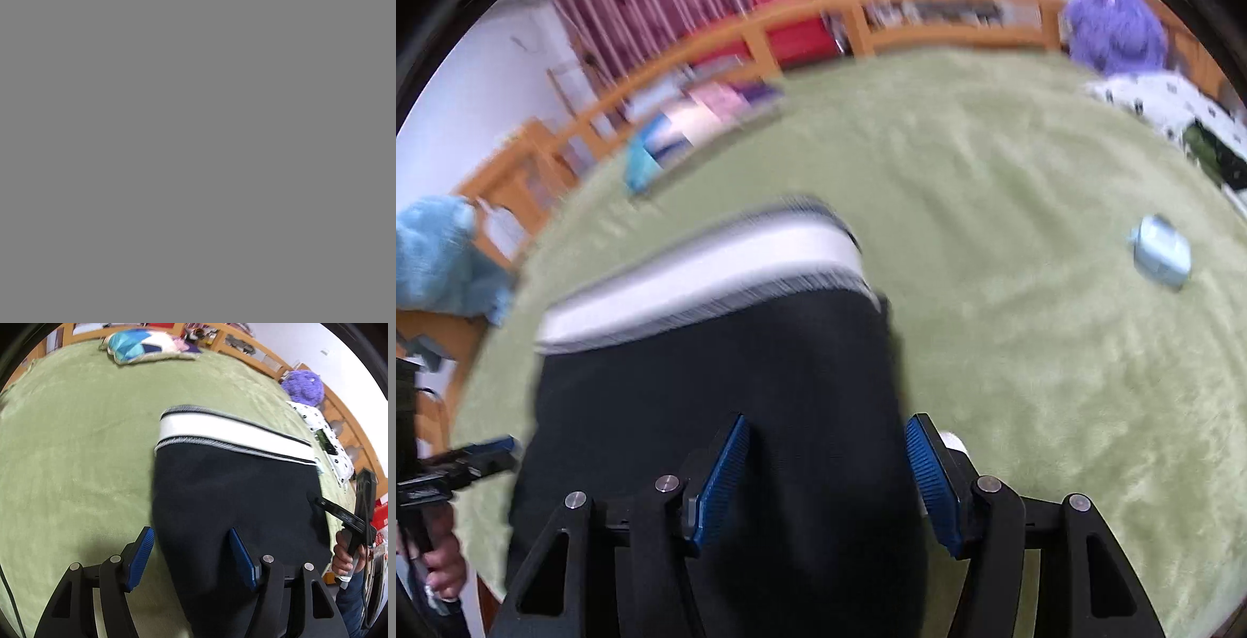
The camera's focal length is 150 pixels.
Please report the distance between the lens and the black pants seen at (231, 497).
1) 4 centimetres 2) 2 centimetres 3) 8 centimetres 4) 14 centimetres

4) 14 centimetres

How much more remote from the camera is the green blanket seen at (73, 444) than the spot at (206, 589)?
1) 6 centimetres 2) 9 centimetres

1) 6 centimetres

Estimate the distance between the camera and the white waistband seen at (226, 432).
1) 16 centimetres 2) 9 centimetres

1) 16 centimetres

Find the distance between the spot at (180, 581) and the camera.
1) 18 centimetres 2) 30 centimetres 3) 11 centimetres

3) 11 centimetres

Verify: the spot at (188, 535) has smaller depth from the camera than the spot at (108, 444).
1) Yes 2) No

1) Yes

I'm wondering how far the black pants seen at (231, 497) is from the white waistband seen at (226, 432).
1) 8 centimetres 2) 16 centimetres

1) 8 centimetres

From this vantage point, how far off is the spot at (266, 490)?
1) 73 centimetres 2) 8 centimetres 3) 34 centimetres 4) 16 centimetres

4) 16 centimetres

